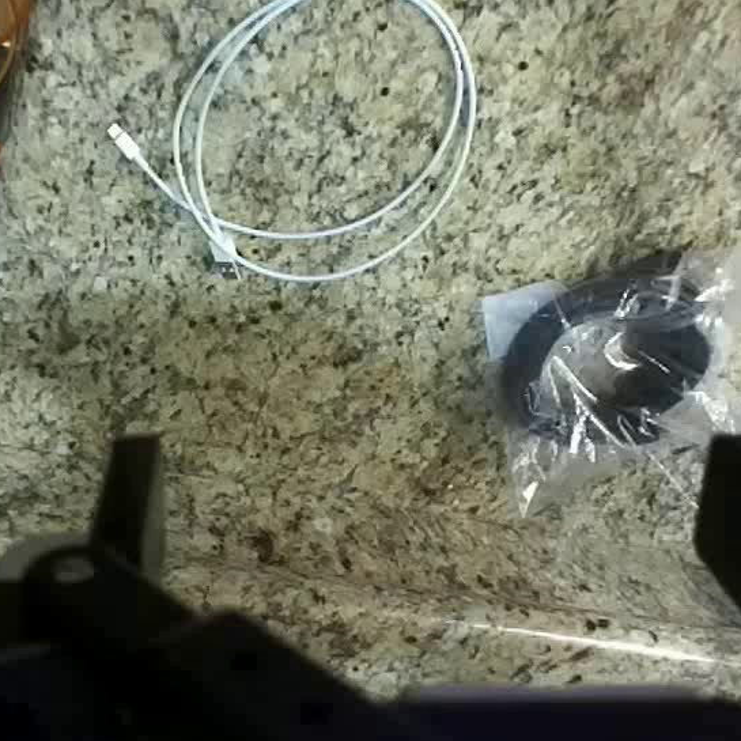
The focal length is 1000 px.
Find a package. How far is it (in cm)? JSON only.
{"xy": [611, 347], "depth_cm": 63.6}
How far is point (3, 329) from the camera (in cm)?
56.2
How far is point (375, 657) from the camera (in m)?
0.60
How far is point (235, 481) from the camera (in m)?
0.65
